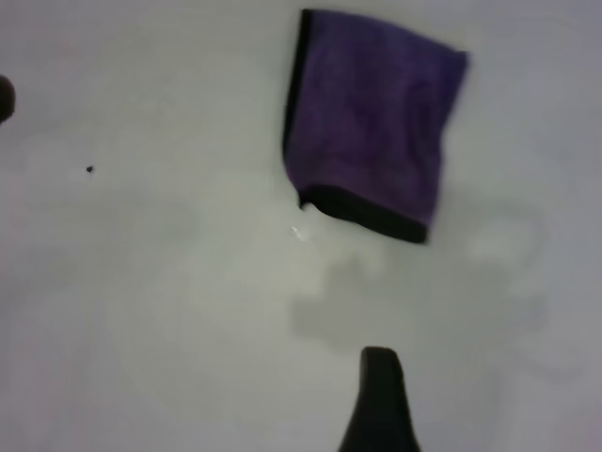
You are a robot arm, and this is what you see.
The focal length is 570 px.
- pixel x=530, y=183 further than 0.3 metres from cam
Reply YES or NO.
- YES.
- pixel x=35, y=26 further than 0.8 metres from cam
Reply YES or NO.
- NO.
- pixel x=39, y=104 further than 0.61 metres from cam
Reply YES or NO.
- NO.
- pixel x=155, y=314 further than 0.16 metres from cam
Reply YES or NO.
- YES.
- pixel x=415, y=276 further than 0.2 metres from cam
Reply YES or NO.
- YES.
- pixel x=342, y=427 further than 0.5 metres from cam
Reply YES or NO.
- NO.
